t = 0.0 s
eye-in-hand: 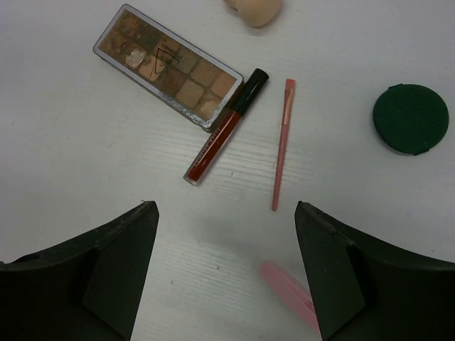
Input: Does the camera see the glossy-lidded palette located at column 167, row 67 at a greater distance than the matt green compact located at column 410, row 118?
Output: yep
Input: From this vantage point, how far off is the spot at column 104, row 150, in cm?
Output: 24.1 centimeters
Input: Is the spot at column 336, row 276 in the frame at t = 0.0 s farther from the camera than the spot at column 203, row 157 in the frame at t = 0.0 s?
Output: nope
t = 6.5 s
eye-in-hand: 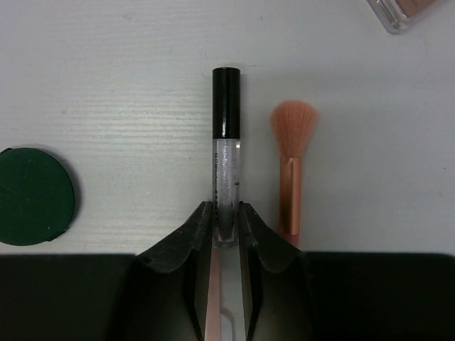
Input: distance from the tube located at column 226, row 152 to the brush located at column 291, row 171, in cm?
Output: 3.4 centimeters
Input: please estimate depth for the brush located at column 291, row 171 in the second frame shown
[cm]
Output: 14.2 centimeters
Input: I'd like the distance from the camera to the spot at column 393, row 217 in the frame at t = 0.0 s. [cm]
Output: 20.1 centimeters
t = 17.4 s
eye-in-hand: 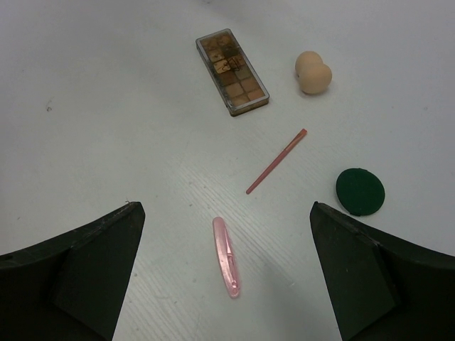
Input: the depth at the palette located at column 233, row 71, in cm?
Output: 36.1 centimeters
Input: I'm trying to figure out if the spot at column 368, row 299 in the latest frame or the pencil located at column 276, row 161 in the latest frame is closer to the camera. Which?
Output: the spot at column 368, row 299 in the latest frame
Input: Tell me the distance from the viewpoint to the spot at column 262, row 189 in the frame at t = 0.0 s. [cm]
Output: 21.7 centimeters
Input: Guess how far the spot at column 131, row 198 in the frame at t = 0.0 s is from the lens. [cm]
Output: 23.3 centimeters
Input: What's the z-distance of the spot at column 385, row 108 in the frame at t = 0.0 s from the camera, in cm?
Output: 20.2 centimeters
